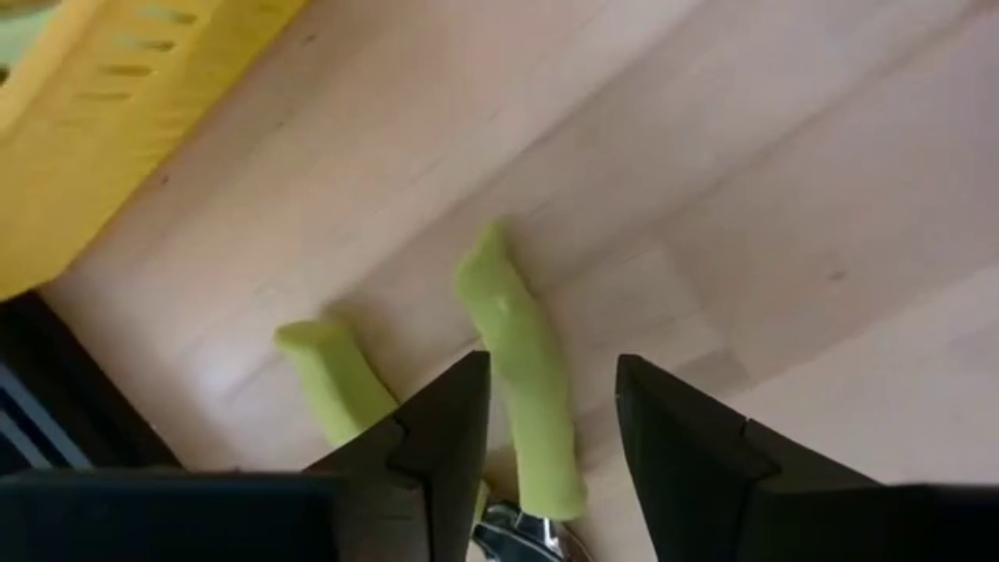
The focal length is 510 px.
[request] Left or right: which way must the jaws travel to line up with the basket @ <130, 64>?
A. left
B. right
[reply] A
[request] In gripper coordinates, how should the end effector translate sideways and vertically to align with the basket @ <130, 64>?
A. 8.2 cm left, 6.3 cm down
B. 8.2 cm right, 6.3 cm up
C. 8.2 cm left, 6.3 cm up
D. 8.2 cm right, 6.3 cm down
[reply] C
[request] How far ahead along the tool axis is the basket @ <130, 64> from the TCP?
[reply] 0.8 cm
